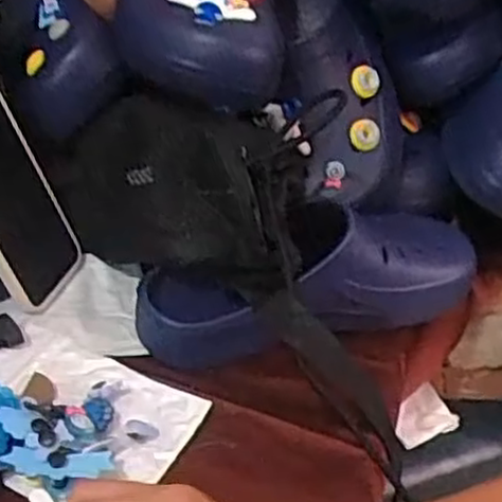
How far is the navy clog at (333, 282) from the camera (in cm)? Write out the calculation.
Opposite edges: (134, 312), (472, 243)
Real size ≈ 24.7 cm
Size in the image = √((472 − 134)² + (312 − 243)²) = 345 px
Focal length ≈ 780 px
Distance = focal length × real size ÷ size in the image = 780 × 24.7 ÷ 345 = 55.8 cm
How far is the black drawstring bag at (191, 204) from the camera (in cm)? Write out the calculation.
Opposite edges: (52, 170), (301, 170)
Real size ≈ 18.1 cm
Size in the image = 301 − 52 = 249 px
Distance = focal length × real size ÷ size in the image = 780 × 18.1 ÷ 249 = 56.7 cm
